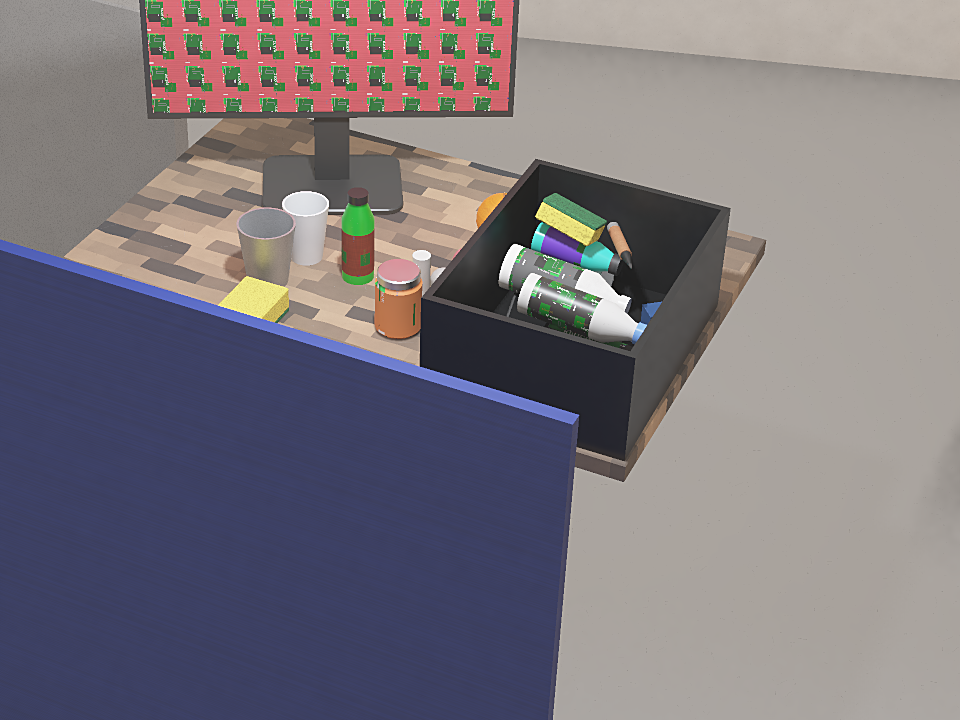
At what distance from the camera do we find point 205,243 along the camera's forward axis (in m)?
2.956

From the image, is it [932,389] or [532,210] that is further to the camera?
[932,389]

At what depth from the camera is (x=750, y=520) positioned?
3.621 m

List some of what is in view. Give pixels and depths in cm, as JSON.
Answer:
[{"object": "bottle", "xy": [576, 311], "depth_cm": 259.7}, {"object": "jar", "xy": [398, 298], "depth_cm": 272.8}]

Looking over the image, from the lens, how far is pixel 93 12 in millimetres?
3644

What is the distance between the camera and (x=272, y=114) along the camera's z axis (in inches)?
118.46

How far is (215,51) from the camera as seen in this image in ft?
9.634

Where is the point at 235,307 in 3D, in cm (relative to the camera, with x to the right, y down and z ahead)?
(-34.6, -7.4, 275.5)

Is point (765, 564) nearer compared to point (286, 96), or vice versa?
point (286, 96)

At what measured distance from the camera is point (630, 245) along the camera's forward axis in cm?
286.5

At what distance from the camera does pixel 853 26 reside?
499.9cm

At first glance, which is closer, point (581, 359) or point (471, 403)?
point (471, 403)

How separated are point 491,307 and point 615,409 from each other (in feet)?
1.173

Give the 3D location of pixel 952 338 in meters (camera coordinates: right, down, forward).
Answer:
(0.998, -0.045, 4.115)

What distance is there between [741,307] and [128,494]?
1892mm

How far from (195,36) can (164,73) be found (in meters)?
0.079

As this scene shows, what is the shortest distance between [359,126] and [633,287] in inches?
77.35

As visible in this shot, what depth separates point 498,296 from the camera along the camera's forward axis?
9.312ft
